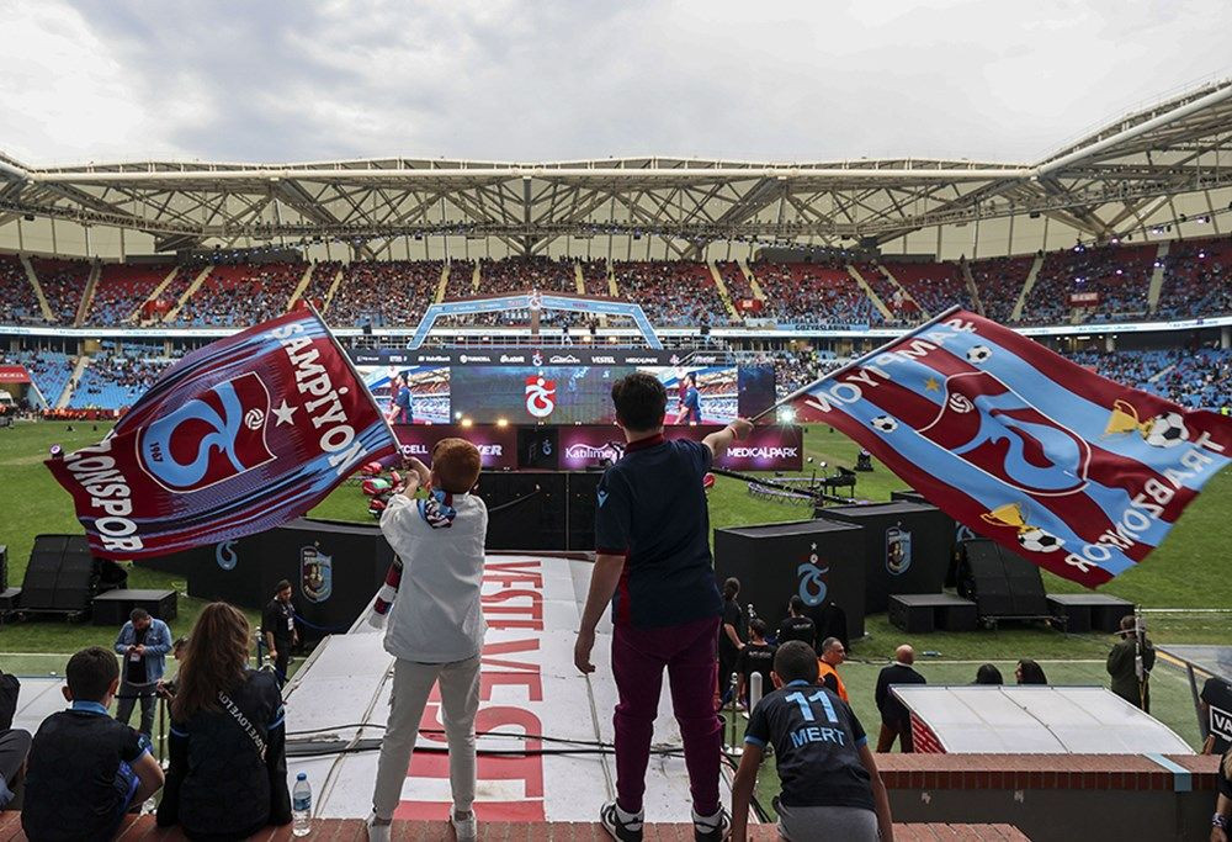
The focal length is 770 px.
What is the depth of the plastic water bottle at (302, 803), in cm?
355.7
